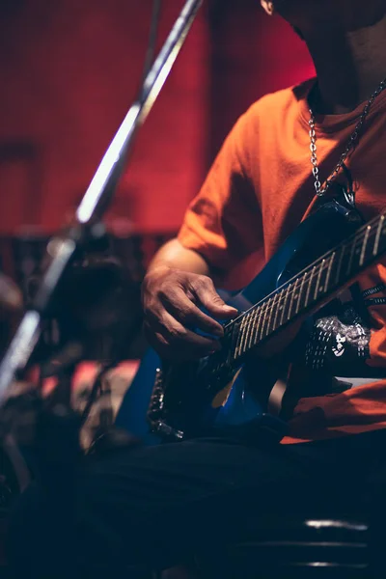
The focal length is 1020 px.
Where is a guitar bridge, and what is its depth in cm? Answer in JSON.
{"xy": [160, 411], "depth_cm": 132.1}
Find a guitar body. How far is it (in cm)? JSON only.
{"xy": [253, 372], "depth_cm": 122.7}
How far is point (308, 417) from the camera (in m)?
1.19
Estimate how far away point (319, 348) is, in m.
1.19
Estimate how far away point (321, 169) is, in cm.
128.2
